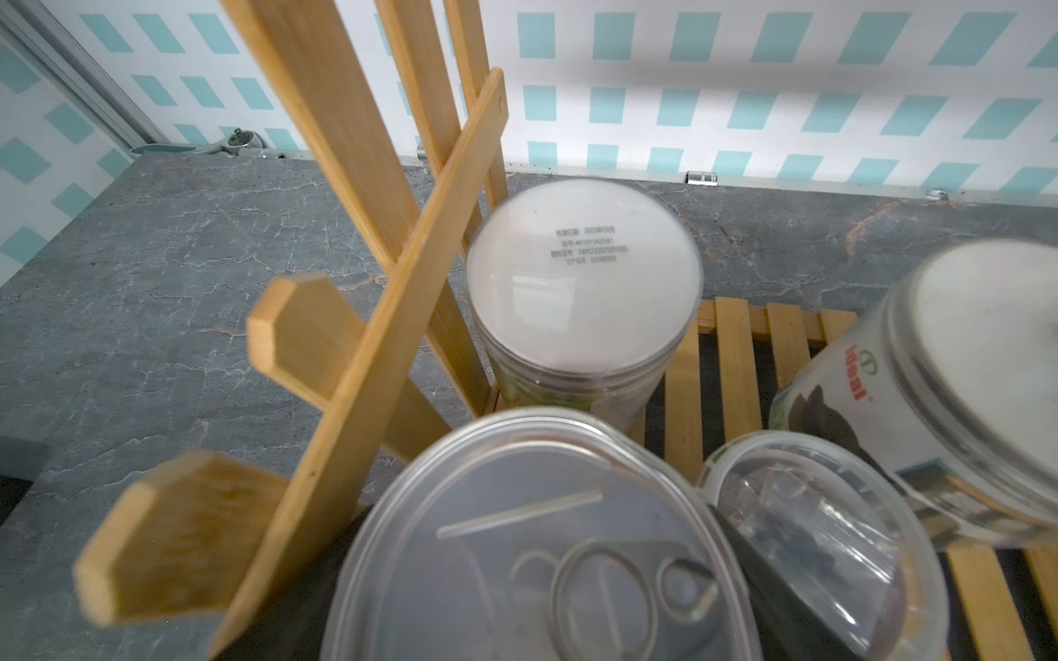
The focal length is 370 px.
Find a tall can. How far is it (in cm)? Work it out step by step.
Location: (582, 260)
Edge pixels: (465, 272), (690, 322)
Size in pixels = √((690 - 465)² + (322 - 272)²) = 230 px
True size ≈ 7.9 cm
Depth = focal length × true size / size in pixels = 370 × 7.9 / 230 = 12.7 cm
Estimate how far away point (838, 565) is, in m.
0.12
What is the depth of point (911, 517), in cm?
11.6
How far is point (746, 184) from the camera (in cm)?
34.9
